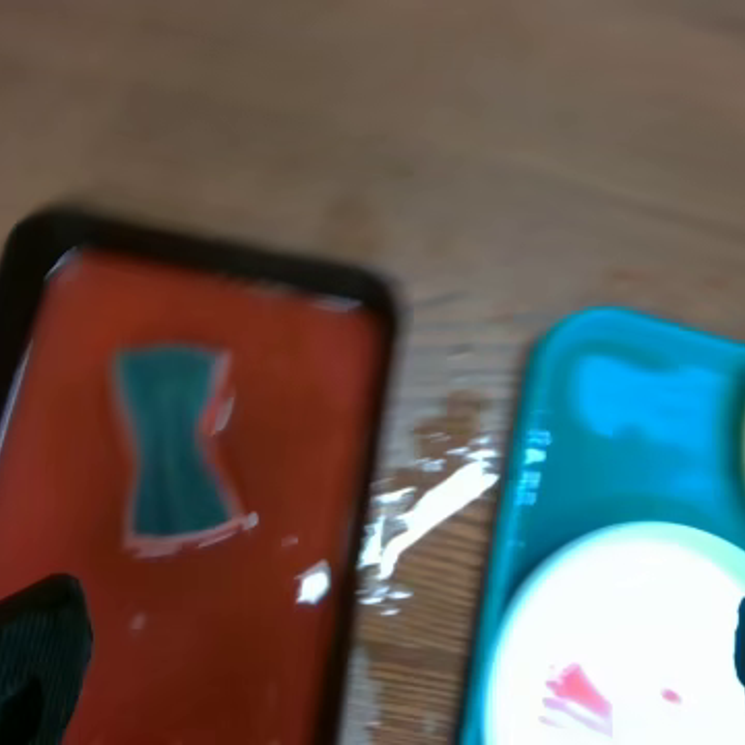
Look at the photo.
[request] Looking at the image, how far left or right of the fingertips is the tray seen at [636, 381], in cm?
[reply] 12.6 cm right
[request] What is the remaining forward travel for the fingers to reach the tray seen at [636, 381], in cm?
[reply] 27.4 cm
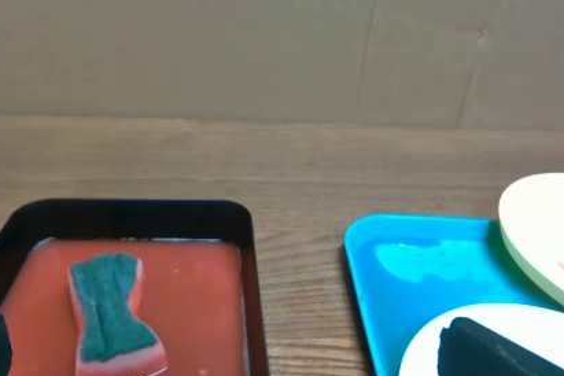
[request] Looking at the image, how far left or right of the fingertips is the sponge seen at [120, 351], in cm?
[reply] 6.0 cm left
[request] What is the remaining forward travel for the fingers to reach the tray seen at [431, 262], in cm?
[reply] 22.6 cm
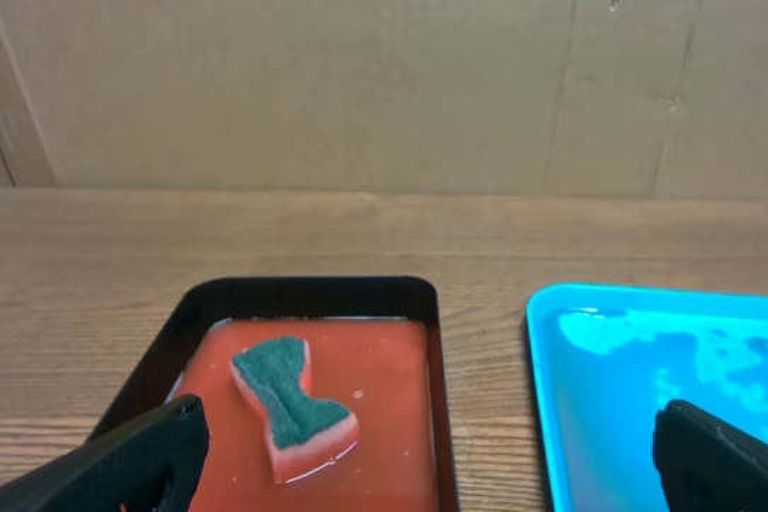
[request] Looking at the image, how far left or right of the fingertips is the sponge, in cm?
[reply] 6.5 cm left
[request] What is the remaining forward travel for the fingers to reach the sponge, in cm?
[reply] 11.4 cm
